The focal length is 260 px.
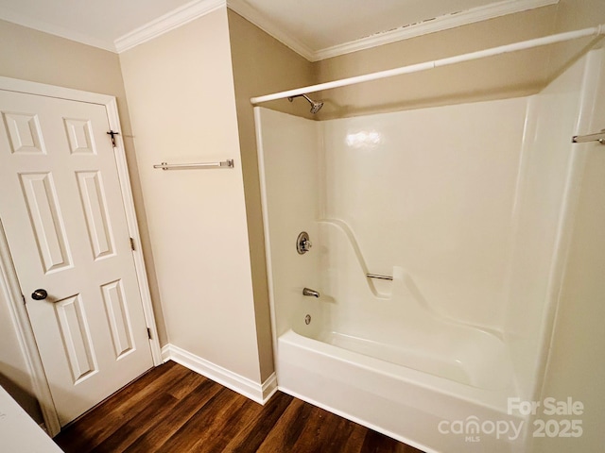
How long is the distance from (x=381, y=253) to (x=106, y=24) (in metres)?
2.31

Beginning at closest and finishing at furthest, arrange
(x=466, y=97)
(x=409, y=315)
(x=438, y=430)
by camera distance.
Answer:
1. (x=438, y=430)
2. (x=466, y=97)
3. (x=409, y=315)

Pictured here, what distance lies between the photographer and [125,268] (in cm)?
186

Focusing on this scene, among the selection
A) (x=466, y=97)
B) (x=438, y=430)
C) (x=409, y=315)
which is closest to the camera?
(x=438, y=430)

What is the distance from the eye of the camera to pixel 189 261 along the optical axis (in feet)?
6.03

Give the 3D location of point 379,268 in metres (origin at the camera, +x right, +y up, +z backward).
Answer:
(0.63, -0.34, -2.10)

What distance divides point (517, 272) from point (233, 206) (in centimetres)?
178

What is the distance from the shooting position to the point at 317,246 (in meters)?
2.20

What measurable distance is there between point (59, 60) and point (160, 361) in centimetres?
217

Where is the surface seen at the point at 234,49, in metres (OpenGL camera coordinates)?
(-0.36, 0.93, -1.35)

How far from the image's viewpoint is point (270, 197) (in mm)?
1633

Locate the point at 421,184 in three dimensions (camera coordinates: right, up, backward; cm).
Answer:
(85, 30, -184)

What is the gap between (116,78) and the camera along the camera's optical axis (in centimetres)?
175

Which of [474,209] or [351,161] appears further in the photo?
[351,161]

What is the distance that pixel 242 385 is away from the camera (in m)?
1.79

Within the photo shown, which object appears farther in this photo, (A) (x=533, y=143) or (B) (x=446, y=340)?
(B) (x=446, y=340)

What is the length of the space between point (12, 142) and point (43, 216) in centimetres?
40

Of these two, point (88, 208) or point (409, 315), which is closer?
point (88, 208)

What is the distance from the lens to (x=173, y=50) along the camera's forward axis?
4.96 feet

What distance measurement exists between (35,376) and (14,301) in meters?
0.46

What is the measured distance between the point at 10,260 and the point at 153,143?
994 mm

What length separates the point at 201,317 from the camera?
1893mm

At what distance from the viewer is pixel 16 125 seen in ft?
4.45
